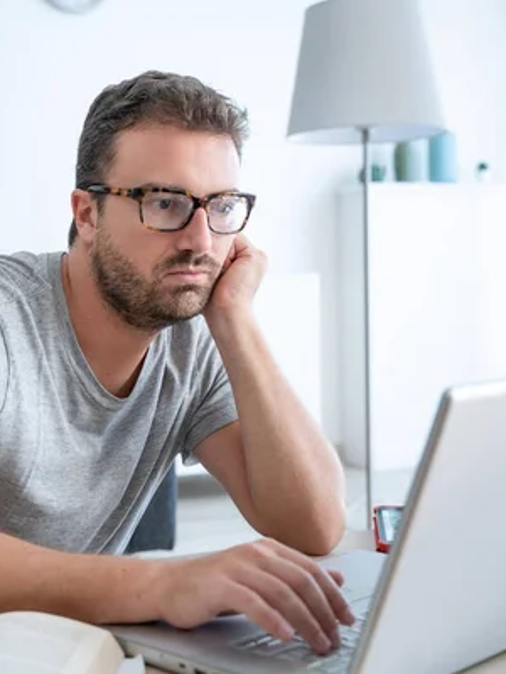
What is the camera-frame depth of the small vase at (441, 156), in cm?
439.8
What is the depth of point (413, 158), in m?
4.402
